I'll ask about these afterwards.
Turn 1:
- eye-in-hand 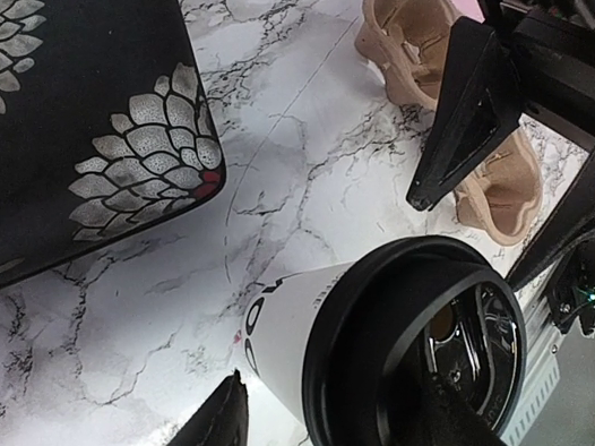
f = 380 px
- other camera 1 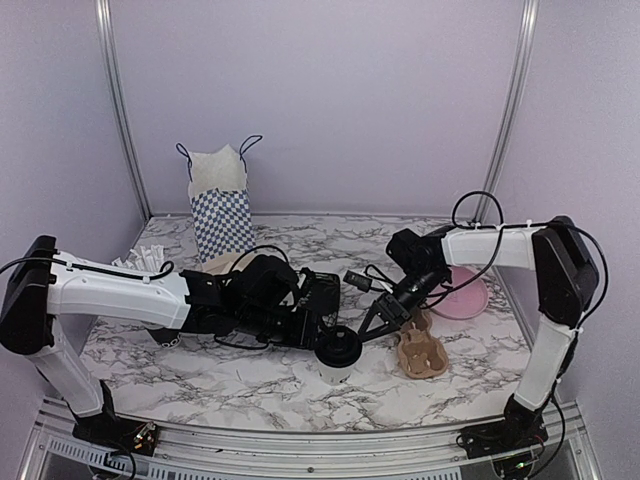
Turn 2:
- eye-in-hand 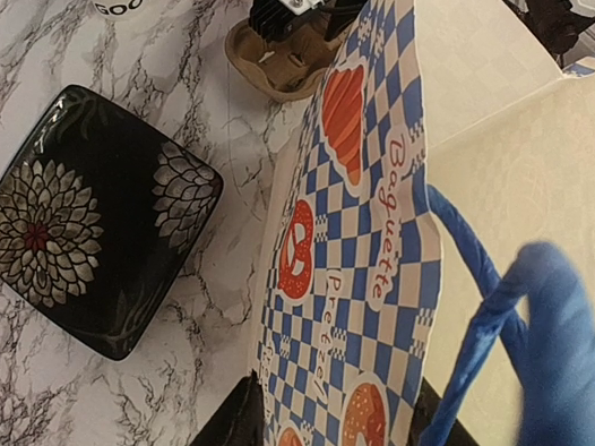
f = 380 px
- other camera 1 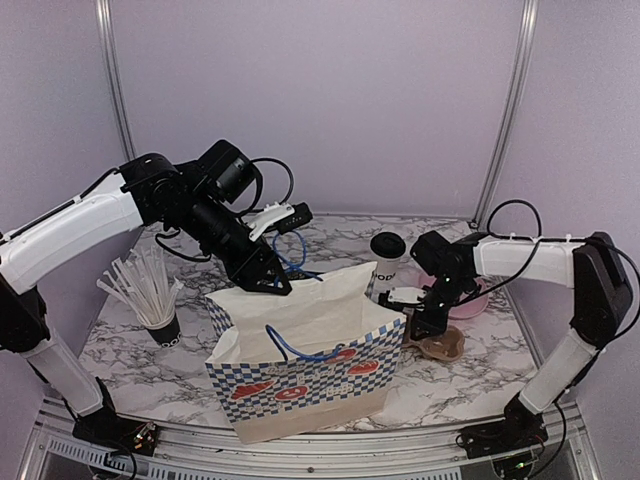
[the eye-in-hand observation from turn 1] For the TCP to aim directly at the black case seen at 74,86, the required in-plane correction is one hundred twenty-eight millimetres to the left and seventy-one millimetres up.
